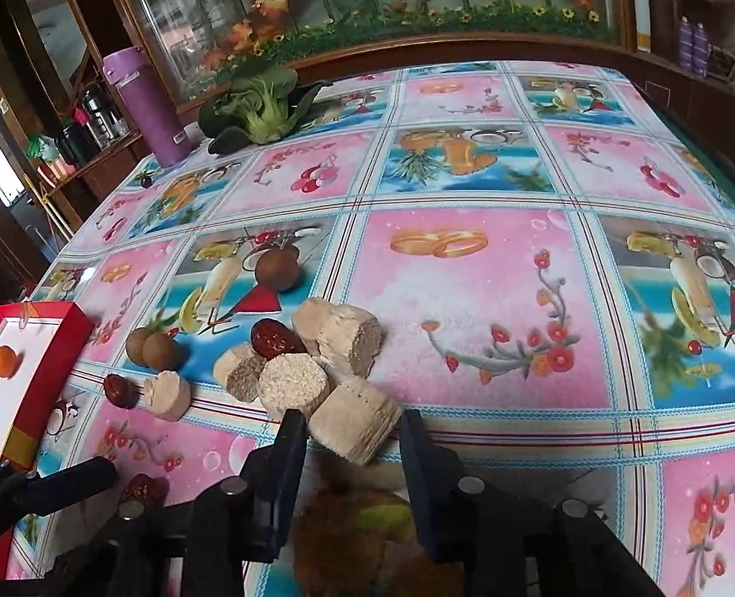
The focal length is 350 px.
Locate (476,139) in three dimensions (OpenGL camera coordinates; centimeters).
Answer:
(9.4, 13.9, -27.2)

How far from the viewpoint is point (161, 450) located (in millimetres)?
138

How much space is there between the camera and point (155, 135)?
0.424 m

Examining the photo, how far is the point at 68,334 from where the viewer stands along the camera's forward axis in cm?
19.8

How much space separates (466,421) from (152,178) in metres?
0.544

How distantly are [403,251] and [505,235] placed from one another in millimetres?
59

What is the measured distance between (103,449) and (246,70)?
0.394m

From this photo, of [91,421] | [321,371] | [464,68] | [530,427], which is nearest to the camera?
[530,427]

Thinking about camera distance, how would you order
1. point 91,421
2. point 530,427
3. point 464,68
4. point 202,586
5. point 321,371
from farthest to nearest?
point 464,68 > point 91,421 > point 321,371 > point 530,427 > point 202,586

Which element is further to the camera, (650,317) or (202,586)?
(650,317)

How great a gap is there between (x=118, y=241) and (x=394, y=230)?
0.321 metres

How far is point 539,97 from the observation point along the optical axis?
324 mm

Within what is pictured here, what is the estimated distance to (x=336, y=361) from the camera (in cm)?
13.6

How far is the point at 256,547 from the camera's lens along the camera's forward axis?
0.192 feet

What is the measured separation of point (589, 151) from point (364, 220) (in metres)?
0.207

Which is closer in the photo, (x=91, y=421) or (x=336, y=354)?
(x=336, y=354)

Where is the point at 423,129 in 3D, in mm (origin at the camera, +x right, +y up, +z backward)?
(54, 163, -307)

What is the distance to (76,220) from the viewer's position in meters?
1.551

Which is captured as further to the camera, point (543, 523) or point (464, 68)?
point (464, 68)

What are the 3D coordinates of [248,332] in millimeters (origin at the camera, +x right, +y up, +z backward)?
(-63, -18, -178)

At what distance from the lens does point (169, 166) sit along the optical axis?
1.508ft

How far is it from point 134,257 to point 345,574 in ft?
1.028

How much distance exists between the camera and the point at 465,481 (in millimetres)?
76
